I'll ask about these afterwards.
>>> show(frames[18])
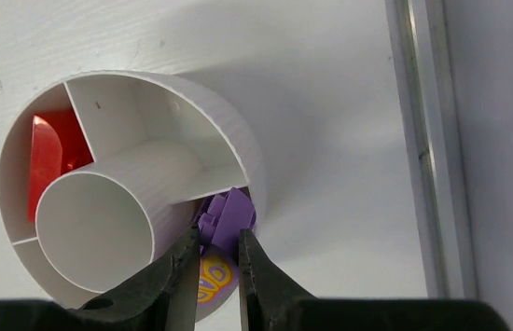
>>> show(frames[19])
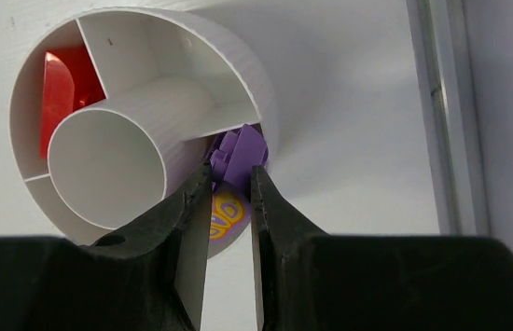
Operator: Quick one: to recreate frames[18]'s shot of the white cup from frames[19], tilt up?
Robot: Yes
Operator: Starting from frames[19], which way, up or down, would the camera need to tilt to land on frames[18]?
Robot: Up
